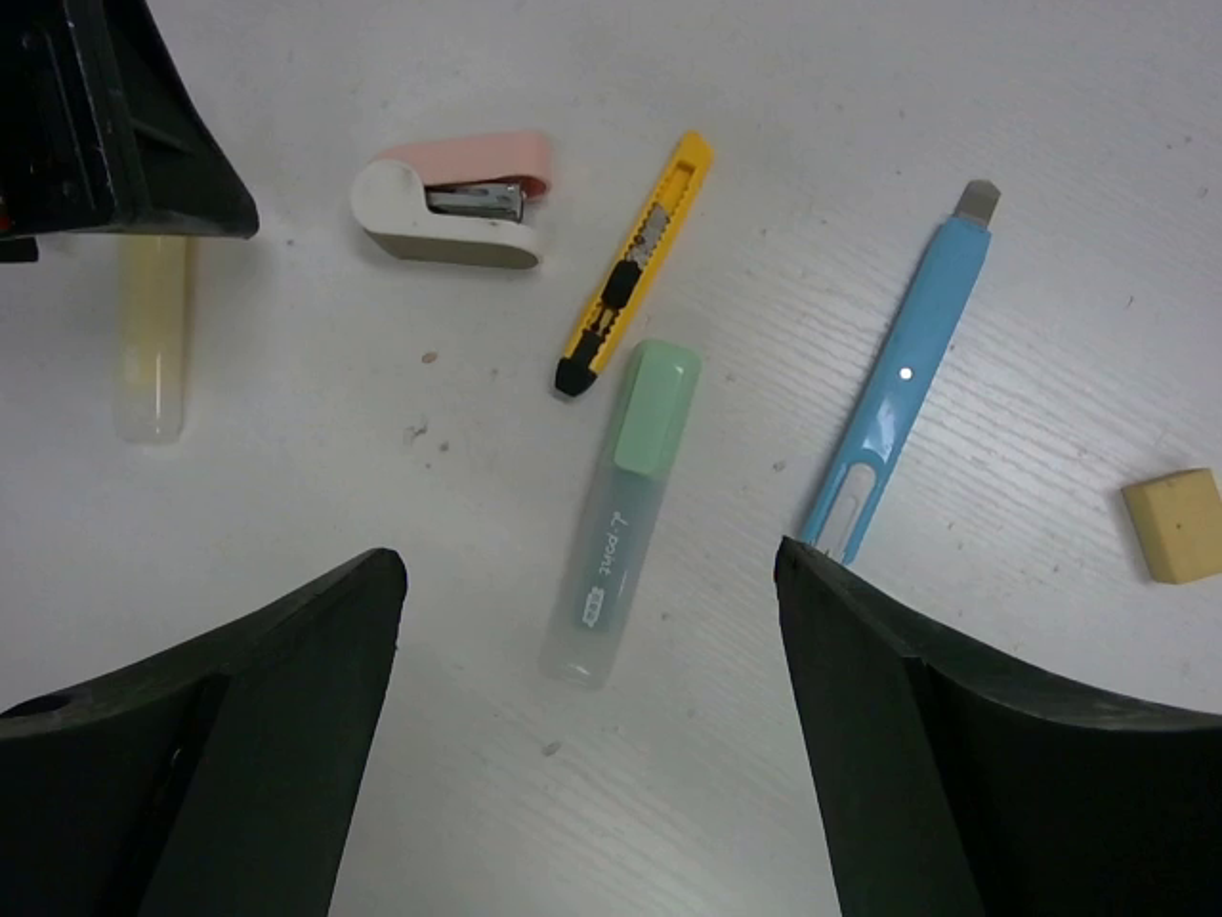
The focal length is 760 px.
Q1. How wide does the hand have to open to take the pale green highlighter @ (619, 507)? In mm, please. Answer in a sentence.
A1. The estimated width of the pale green highlighter @ (619, 507) is 25 millimeters.

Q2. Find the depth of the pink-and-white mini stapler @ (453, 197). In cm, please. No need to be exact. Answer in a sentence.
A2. The camera is separated from the pink-and-white mini stapler @ (453, 197) by 25 centimeters.

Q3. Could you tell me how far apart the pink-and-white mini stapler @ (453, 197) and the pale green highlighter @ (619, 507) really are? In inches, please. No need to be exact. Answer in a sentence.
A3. A straight line from the pink-and-white mini stapler @ (453, 197) to the pale green highlighter @ (619, 507) would be 5 inches long.

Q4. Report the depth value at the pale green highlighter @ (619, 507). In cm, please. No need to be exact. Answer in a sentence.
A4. From the viewpoint of this photo, the pale green highlighter @ (619, 507) is 25 centimeters away.

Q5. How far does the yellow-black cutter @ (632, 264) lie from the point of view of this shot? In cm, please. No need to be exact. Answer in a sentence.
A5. The distance from the camera to the yellow-black cutter @ (632, 264) is 26 centimeters.

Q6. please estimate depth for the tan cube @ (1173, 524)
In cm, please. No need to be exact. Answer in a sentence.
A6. Seen from the camera, the tan cube @ (1173, 524) lies at a depth of 23 centimeters.

